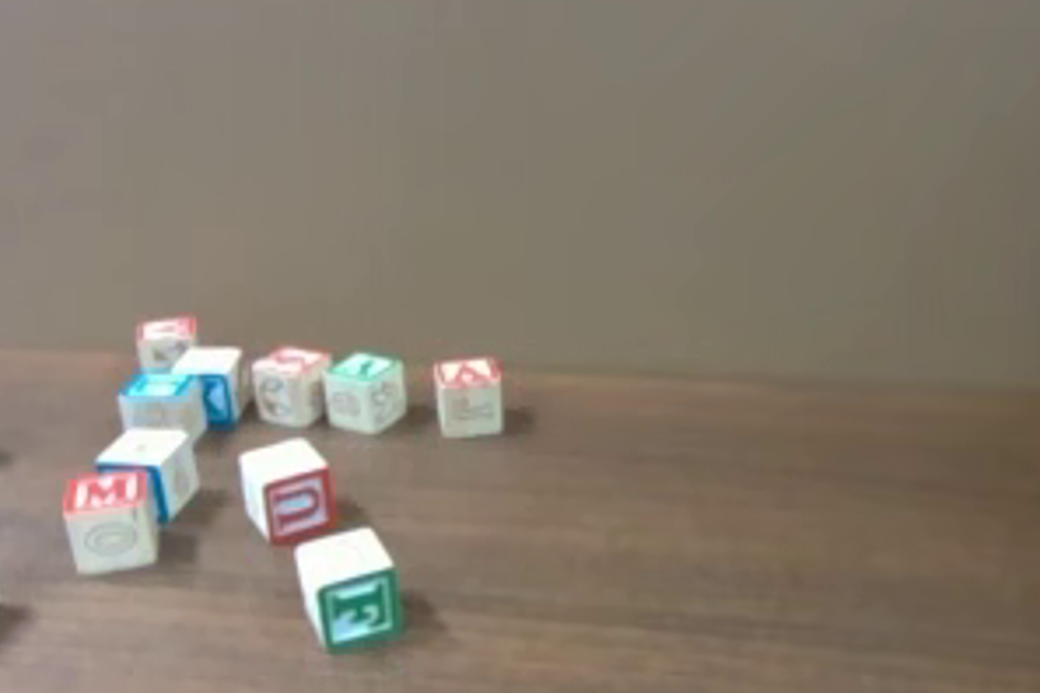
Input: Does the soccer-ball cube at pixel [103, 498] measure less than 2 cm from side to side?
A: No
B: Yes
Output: A
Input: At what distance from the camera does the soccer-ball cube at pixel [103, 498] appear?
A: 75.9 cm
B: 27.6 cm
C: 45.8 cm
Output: C
